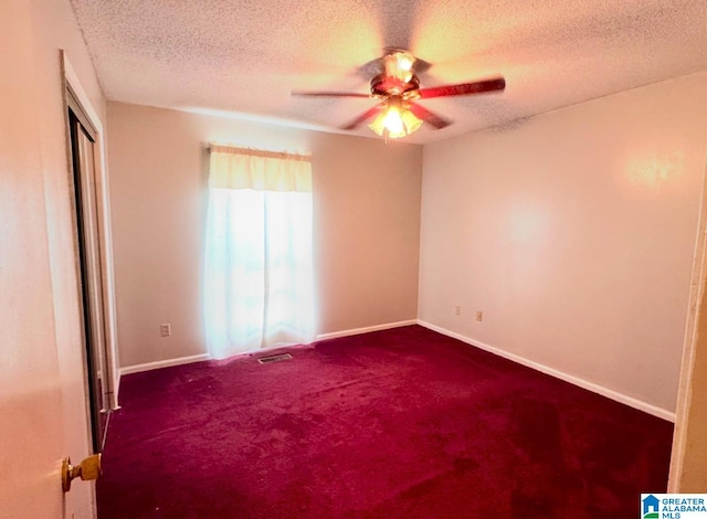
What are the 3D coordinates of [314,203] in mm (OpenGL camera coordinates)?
(-425, 604, -3996)

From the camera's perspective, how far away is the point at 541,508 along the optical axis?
176cm

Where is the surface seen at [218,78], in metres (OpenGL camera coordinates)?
(-0.94, 1.26, -2.57)

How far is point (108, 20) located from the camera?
6.09ft

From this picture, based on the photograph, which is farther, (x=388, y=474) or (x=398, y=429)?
(x=398, y=429)

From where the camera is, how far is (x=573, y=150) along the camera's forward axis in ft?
9.91

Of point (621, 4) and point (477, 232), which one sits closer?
point (621, 4)

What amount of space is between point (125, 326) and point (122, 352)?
24cm

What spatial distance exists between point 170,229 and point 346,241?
181 cm

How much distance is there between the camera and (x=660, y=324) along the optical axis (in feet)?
8.49

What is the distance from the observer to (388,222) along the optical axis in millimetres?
4488

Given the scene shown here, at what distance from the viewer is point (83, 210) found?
1.92m

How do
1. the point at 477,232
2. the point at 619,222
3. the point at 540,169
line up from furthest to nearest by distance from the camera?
the point at 477,232
the point at 540,169
the point at 619,222

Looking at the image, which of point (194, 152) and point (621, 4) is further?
point (194, 152)

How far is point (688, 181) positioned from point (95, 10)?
3.56 metres

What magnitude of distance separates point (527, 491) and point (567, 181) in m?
2.37

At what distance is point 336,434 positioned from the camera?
92.7 inches

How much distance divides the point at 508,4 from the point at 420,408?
2472 millimetres

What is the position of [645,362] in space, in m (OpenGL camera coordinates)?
(2.12, -0.75, -2.68)

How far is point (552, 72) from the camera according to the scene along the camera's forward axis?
94.7 inches

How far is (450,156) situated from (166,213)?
9.93 feet

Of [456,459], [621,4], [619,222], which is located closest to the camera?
[621,4]

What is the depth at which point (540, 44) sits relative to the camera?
2.04 meters
